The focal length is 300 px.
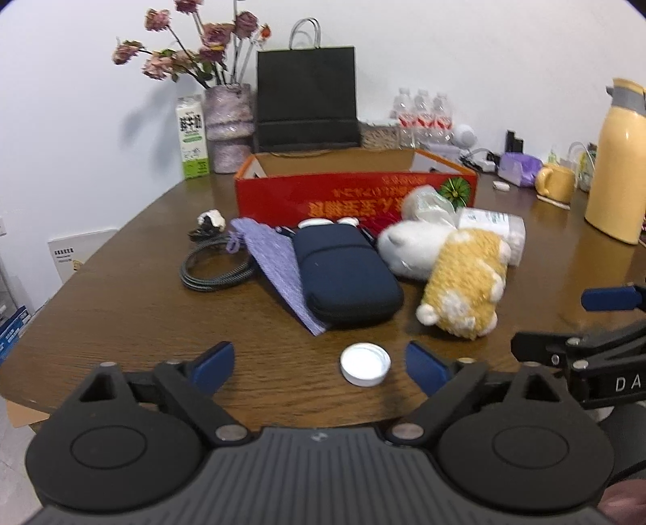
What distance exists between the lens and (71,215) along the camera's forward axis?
862mm

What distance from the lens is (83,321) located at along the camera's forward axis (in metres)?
0.229

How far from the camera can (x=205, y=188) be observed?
0.628 meters

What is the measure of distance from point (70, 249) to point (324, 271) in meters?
1.239

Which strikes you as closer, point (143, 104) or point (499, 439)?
point (499, 439)

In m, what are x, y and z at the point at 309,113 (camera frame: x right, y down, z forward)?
(-0.030, -0.400, 0.697)

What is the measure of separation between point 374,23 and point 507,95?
1.676ft

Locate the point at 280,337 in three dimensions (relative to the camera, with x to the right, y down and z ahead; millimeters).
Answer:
(-29, 49, 217)

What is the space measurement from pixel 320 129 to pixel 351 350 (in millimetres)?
671

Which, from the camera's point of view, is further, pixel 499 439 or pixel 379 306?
pixel 379 306

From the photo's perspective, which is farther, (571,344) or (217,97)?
(217,97)

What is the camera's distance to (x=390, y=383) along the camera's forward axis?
0.175 meters

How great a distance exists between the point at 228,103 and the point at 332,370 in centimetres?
71.5

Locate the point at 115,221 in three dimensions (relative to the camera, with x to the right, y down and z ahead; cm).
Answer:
(-74.5, -17.7, 89.9)

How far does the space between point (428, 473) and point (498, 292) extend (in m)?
0.169

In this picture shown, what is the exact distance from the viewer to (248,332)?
222 mm

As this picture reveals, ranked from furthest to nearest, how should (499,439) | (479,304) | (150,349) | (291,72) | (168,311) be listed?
(291,72)
(168,311)
(150,349)
(479,304)
(499,439)

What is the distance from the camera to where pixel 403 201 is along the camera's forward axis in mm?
351

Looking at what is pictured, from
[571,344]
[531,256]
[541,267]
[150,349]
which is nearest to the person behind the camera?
[571,344]

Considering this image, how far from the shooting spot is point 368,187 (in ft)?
1.195

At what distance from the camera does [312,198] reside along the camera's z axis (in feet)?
1.197

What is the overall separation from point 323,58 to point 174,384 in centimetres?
79.2

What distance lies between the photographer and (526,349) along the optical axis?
0.456 ft
